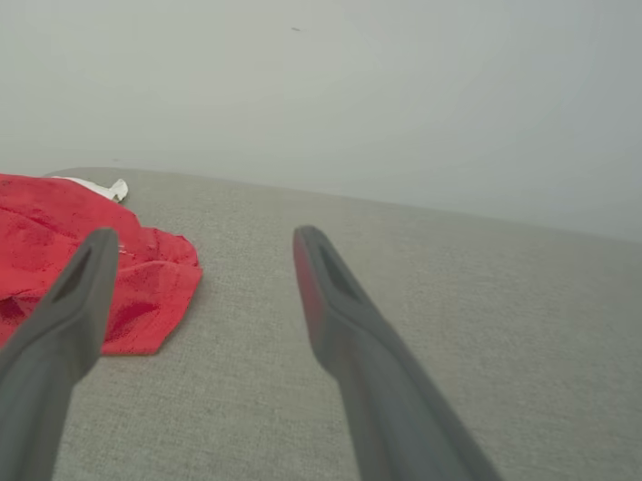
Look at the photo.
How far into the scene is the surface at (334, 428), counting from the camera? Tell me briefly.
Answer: That's 24.9 centimeters.
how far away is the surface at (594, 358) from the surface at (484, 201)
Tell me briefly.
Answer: Approximately 39.4 centimeters.
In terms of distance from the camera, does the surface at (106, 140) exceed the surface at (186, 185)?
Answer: Yes.
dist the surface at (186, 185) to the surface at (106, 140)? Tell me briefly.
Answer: About 28.2 centimeters.
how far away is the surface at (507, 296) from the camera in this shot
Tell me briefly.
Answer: Depth: 38.2 centimeters.
